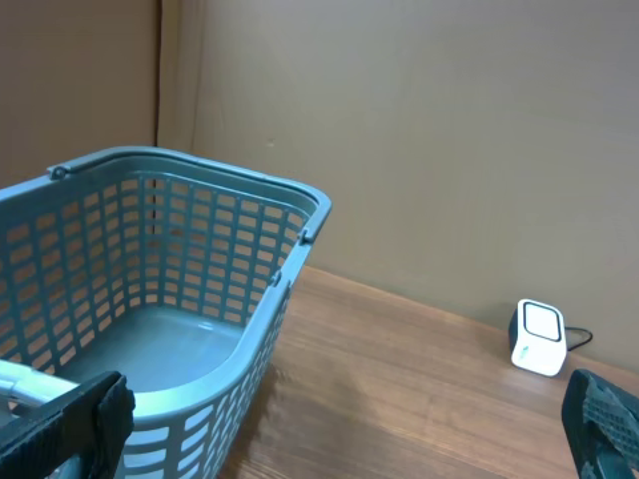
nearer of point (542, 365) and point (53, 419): point (53, 419)
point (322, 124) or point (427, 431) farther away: point (322, 124)
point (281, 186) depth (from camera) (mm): 596
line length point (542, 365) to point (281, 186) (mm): 572
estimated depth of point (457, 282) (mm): 908
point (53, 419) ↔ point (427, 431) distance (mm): 617
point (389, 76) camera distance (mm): 803
